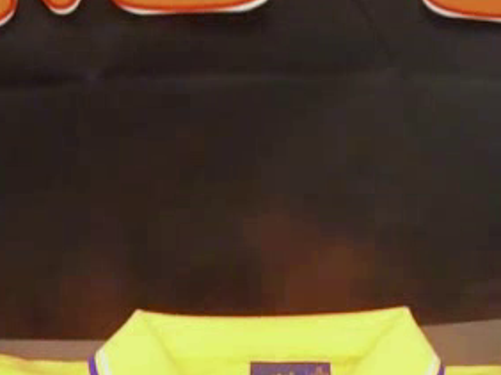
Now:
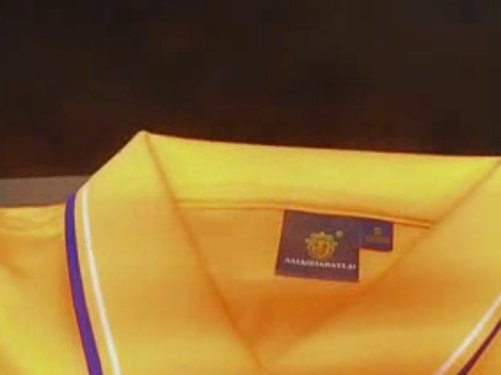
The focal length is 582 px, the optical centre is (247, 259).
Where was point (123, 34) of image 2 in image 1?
[113, 209]
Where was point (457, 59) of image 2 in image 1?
[403, 220]
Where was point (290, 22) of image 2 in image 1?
[256, 197]
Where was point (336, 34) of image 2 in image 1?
[296, 206]
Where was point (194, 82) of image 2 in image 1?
[175, 252]
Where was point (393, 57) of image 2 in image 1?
[346, 223]
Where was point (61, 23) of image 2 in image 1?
[60, 197]
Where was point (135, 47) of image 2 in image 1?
[124, 220]
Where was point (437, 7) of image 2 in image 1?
[382, 176]
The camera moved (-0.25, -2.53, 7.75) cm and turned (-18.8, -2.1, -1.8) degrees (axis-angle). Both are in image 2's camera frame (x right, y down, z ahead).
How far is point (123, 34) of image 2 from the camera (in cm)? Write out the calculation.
In image 1: (113, 209)
Lens distortion: too large to triangulate
Depth ≈ 53.9 cm
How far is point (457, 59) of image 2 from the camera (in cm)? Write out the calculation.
In image 1: (403, 220)
Lens distortion: too large to triangulate
Depth ≈ 56.9 cm
